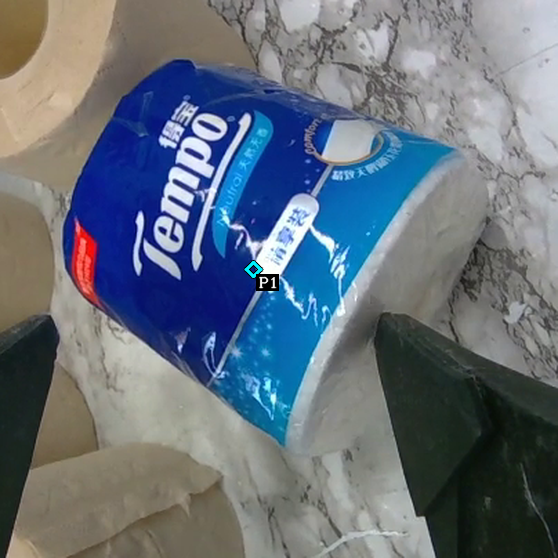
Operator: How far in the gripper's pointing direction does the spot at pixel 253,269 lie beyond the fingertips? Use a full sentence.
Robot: Measured along the approach axis, the fingertips are short of the spot at pixel 253,269 by 9 mm.
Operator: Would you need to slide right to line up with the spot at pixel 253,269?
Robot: Yes.
